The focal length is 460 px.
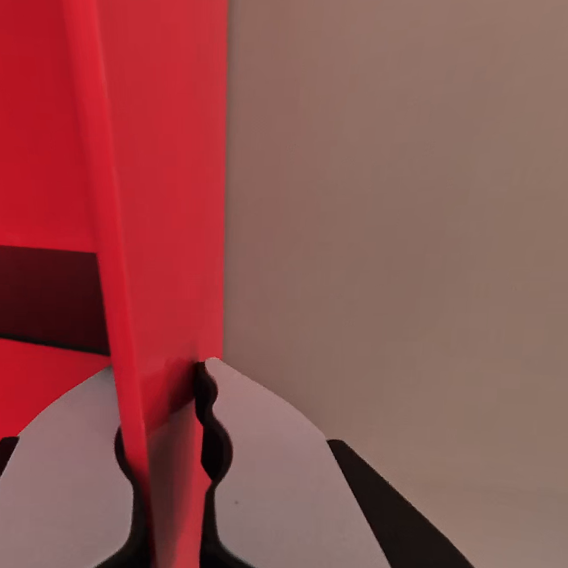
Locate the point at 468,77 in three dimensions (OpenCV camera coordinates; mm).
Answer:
(43, -49, 146)

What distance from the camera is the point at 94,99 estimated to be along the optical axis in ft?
0.239

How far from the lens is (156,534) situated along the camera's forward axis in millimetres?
99

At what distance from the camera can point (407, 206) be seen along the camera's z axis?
15.7 cm

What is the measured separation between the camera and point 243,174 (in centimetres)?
16.3

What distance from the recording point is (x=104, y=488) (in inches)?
2.83

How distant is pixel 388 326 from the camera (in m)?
0.169

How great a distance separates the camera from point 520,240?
15.5cm

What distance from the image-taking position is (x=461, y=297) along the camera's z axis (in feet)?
0.531

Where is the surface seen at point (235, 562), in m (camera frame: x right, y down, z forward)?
(-0.007, 0.042, 0.062)

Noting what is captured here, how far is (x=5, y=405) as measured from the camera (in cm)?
19.5
